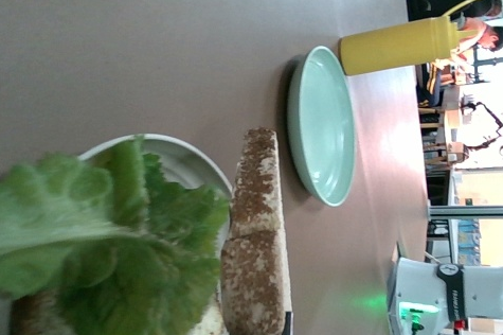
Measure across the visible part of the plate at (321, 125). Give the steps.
True size ≈ 19.2 cm
Edges: (314, 48), (327, 203)
Size in the image = √((327 - 314)² + (203 - 48)²) = 156 px
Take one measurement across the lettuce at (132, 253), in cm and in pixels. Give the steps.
True size ≈ 11.2 cm
Edges: (5, 178), (208, 298)
Size in the image = √((208 - 5)² + (298 - 178)²) = 236 px
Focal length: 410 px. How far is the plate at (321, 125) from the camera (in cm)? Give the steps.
Distance = focal length × true size / size in the image = 410 × 19.2 / 156 = 50.5 cm
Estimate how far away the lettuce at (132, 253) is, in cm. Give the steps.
Distance = focal length × true size / size in the image = 410 × 11.2 / 236 = 19.5 cm
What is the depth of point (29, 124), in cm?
20.1
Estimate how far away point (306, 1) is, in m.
0.548
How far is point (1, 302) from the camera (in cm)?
17.3
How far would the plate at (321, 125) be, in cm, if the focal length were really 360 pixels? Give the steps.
Distance = focal length × true size / size in the image = 360 × 19.2 / 156 = 44.3 cm
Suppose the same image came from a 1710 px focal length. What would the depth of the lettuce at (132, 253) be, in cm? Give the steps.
Distance = focal length × true size / size in the image = 1710 × 11.2 / 236 = 81.2 cm
